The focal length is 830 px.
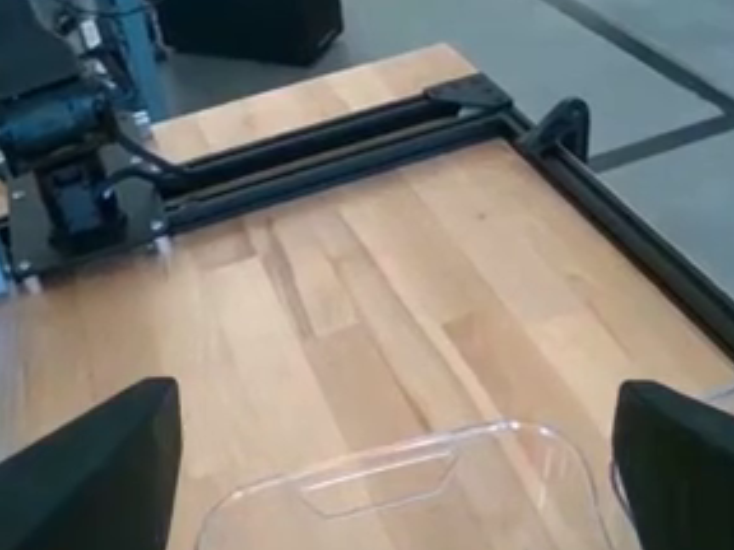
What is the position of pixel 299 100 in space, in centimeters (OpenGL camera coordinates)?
(-6.8, 17.1, -80.7)

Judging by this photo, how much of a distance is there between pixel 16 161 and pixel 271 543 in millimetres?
344

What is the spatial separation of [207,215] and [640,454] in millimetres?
598

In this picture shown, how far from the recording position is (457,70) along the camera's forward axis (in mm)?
817

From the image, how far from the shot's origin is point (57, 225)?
646 mm

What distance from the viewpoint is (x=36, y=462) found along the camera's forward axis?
79mm

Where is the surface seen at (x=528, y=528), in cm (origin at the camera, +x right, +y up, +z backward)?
(8.6, -13.6, -44.5)

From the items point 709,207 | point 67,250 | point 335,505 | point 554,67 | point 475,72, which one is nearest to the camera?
point 335,505

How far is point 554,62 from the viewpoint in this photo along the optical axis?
2.577m

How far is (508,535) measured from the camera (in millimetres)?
442

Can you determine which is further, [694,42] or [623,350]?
[694,42]

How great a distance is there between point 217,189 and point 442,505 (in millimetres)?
356

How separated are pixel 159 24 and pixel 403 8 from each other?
0.869 meters

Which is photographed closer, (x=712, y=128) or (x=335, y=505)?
(x=335, y=505)

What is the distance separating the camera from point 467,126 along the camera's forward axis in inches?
28.42

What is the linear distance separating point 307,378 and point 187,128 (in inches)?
13.97

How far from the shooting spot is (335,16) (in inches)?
108.01

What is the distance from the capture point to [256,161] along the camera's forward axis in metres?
0.713

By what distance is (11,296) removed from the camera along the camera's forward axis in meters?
0.624

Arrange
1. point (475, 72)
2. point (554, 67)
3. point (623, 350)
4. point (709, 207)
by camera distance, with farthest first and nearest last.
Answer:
point (554, 67), point (709, 207), point (475, 72), point (623, 350)

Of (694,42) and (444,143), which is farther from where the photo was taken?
(694,42)

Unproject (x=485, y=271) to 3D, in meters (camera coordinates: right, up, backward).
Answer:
(0.084, 0.003, -0.601)
